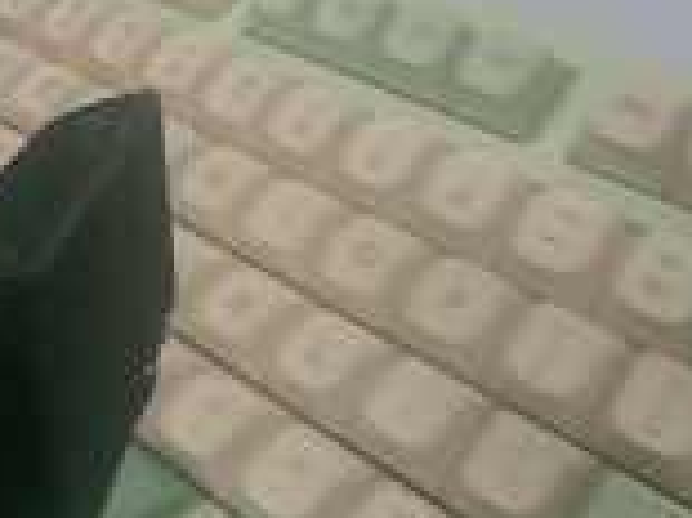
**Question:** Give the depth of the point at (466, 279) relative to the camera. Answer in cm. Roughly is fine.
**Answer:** 16 cm

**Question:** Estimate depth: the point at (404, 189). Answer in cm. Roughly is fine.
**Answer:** 18 cm

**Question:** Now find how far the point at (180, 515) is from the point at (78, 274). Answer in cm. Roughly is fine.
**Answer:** 9 cm

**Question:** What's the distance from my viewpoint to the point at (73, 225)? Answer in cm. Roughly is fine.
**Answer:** 8 cm

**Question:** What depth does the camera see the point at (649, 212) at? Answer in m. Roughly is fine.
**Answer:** 0.17 m

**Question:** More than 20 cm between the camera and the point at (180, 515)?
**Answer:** no

